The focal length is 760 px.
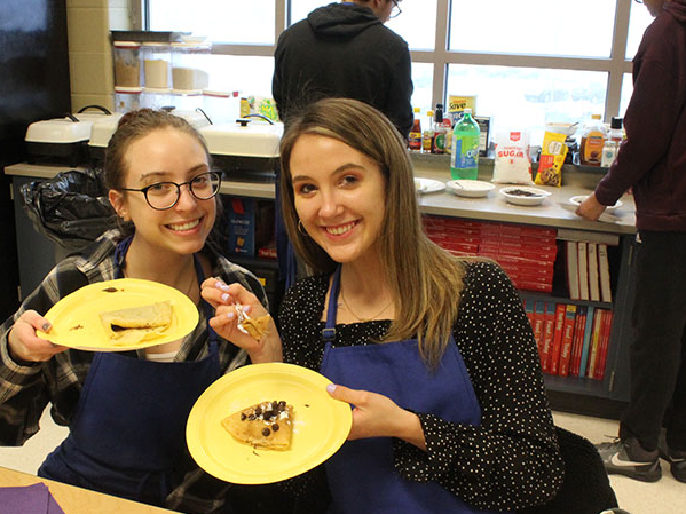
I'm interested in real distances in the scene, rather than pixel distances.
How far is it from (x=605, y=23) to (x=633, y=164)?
123 centimetres

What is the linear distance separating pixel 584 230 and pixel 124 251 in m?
1.93

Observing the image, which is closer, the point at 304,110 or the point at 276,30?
the point at 304,110

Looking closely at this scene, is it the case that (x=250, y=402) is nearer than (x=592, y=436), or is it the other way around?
(x=250, y=402)

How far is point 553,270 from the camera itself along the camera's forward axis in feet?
10.3

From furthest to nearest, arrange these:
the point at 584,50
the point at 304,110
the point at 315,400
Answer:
the point at 584,50, the point at 304,110, the point at 315,400

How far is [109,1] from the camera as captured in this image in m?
3.77

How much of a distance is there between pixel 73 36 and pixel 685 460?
332 centimetres

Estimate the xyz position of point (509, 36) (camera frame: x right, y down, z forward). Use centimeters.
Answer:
(76, -102, 361)

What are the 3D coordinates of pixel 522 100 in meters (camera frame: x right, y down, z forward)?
(0.83, -0.73, 3.66)

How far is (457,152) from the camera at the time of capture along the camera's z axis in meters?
3.39

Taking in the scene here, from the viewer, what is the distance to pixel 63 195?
299 cm

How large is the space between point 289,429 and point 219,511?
42 cm

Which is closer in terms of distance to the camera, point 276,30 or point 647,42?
point 647,42

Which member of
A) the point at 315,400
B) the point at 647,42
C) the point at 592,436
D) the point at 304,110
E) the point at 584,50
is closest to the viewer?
the point at 315,400

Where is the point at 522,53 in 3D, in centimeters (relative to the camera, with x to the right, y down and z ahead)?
(81, -93, 358)

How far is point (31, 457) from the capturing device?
8.52 ft

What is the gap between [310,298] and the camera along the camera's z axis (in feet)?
4.76

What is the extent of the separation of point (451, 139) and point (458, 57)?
1.31ft

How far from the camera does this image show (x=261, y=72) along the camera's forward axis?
3.99m

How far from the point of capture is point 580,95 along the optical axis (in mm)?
3599

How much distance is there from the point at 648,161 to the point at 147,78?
2.39 metres

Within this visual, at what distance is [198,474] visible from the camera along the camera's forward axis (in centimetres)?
144
